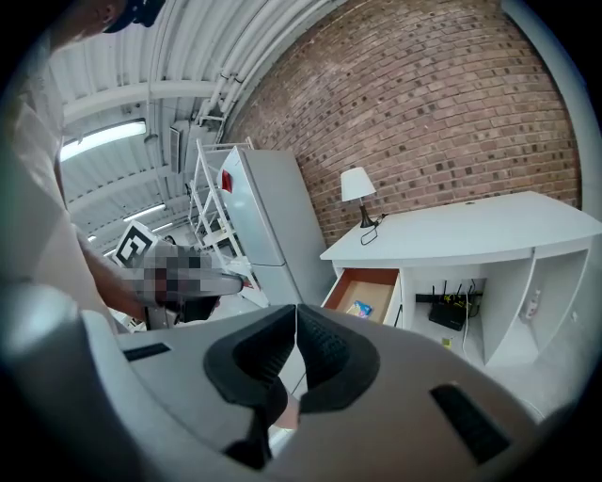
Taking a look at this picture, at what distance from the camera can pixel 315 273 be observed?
3.921 ft

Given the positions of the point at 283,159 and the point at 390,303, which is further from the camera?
the point at 283,159

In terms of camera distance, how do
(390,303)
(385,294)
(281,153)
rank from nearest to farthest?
(390,303), (385,294), (281,153)

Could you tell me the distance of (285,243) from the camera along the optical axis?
100.8 centimetres

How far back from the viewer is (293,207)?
1112mm

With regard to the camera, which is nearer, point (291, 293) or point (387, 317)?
point (387, 317)

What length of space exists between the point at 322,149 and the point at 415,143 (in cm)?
69.6

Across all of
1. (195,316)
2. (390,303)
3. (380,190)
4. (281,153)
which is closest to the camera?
(195,316)

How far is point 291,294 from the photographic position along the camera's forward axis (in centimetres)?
103.4

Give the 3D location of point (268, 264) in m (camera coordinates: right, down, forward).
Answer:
(-0.236, 0.193, 1.054)

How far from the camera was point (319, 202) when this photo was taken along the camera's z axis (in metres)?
1.297

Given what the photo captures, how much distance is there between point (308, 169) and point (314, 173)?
2.76 inches

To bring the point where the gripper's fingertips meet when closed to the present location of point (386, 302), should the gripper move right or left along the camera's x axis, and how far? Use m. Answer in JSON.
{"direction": "right", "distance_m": 0.391}

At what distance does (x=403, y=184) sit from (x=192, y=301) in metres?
1.141

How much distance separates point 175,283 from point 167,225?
6819mm

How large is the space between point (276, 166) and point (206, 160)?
0.859m

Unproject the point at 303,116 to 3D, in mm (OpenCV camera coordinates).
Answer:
(31, -1073, 1027)

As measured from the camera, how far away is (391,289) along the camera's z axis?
583mm

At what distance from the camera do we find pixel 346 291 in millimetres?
737

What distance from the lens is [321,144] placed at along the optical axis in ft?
3.453

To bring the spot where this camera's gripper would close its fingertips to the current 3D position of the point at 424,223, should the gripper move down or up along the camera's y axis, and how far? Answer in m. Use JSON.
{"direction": "up", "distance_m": 0.124}

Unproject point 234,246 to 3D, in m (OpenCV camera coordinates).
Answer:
(-0.618, 0.073, 1.283)

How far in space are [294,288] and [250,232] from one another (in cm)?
53.6

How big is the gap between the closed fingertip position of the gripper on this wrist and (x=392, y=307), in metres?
0.529

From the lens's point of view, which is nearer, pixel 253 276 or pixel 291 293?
pixel 291 293

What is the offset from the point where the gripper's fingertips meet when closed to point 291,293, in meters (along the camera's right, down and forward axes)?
(-0.058, 0.357, 0.921)

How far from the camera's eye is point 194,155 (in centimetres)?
198.5
